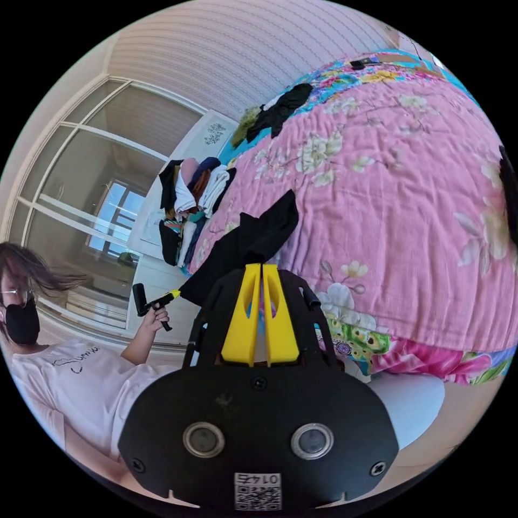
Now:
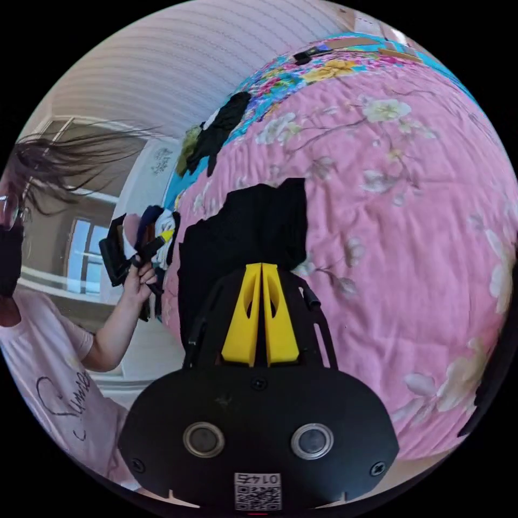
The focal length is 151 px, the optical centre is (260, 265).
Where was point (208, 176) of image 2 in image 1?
[273, 137]
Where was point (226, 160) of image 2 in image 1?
[295, 124]
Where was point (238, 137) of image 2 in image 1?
[304, 112]
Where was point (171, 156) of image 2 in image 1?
[224, 132]
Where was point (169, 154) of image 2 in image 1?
[223, 130]
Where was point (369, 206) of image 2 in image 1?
[404, 138]
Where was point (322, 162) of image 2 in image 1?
[375, 121]
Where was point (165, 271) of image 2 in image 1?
[208, 219]
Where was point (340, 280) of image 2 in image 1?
[393, 165]
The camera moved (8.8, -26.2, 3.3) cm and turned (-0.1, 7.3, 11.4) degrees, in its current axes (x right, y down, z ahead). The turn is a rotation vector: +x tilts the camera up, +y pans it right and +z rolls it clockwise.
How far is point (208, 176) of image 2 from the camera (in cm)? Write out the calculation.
Match in image 1: (273, 137)
Lens distortion: too large to triangulate
Estimated depth ≈ 57.8 cm
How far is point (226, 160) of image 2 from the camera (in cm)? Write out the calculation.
Match in image 1: (295, 124)
Lens distortion: too large to triangulate
Estimated depth ≈ 47.0 cm
